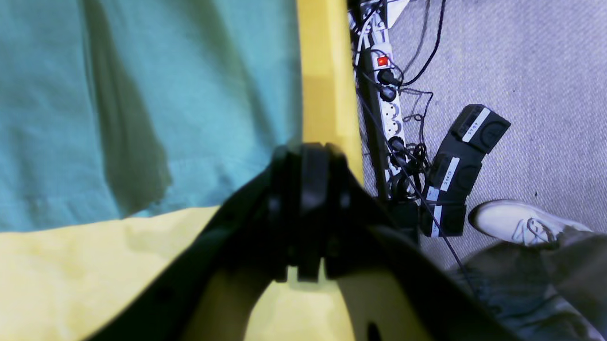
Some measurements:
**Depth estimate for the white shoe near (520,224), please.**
0.87 m or so.

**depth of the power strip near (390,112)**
Around 0.84 m.

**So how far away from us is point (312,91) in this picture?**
0.14 m from the camera.

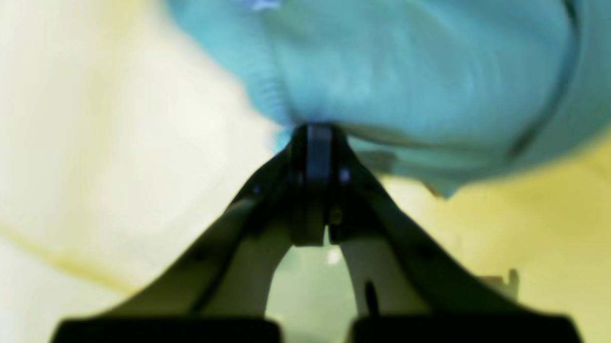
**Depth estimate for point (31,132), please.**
0.16 m or so.

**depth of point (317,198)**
Around 0.10 m.

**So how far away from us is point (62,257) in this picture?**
0.15 m from the camera.

